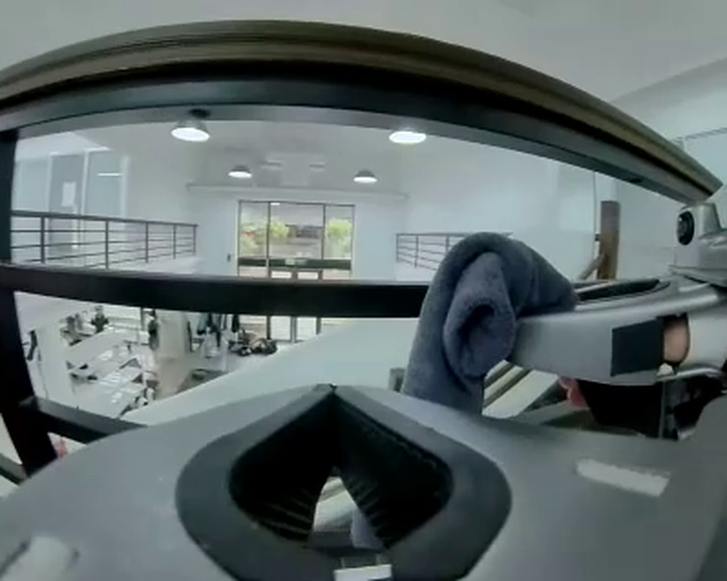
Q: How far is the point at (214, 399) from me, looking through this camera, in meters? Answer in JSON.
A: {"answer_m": 1.84}
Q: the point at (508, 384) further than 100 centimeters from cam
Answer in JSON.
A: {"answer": true}
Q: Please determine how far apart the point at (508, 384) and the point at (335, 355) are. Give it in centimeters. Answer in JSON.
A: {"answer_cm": 143}
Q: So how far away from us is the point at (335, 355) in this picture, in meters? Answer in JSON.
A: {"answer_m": 1.88}
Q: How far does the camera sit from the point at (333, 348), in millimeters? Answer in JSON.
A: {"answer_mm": 1869}
